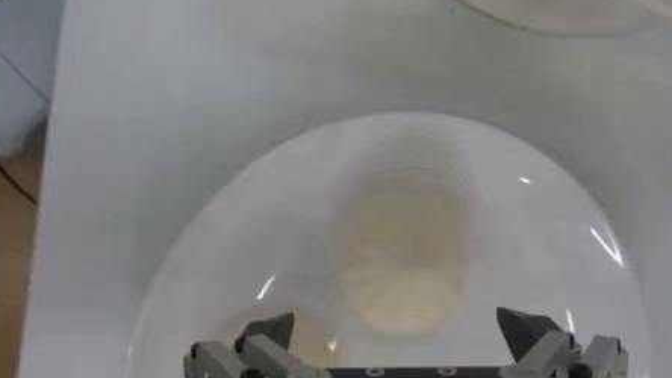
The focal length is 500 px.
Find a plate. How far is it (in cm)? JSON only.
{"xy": [221, 268], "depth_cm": 27.2}
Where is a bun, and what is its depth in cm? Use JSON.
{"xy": [403, 260], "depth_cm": 30.3}
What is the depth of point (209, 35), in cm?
28.2
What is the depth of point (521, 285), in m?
0.323
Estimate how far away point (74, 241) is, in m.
0.264
